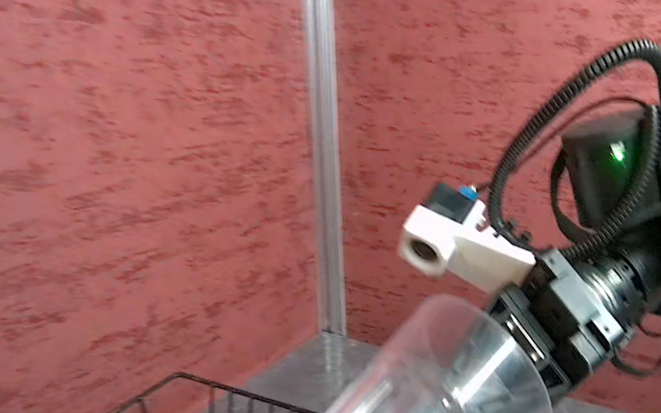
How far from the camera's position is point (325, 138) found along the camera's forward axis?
94.5 centimetres

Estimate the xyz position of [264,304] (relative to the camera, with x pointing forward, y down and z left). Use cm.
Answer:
(89.6, 15.0, 9.5)

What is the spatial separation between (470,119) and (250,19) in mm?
331

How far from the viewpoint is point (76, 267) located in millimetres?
656

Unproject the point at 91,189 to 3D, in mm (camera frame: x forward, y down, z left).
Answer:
(662, -11, 239)

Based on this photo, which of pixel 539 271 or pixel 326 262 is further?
pixel 326 262

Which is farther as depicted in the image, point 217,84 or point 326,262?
point 326,262

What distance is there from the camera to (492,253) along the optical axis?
0.996ft

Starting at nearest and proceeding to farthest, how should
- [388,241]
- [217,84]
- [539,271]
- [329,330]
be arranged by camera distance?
[539,271], [217,84], [388,241], [329,330]

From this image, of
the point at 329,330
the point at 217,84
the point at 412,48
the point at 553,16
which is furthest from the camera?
the point at 329,330

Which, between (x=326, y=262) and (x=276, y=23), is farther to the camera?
(x=326, y=262)

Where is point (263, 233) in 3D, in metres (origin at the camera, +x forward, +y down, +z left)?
(0.876, 0.042, 0.092)

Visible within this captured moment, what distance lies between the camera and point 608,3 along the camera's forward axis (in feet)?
2.14

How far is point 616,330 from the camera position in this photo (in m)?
0.24

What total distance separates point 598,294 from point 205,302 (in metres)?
0.62

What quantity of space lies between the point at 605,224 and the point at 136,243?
0.57 m

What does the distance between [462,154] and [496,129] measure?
68 millimetres

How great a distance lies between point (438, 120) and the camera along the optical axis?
32.81 inches

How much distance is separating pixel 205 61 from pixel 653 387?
768 mm

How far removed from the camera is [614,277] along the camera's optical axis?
0.28 metres

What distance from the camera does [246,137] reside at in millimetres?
834

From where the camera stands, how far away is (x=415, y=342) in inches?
8.57

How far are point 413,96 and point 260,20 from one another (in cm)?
23.5
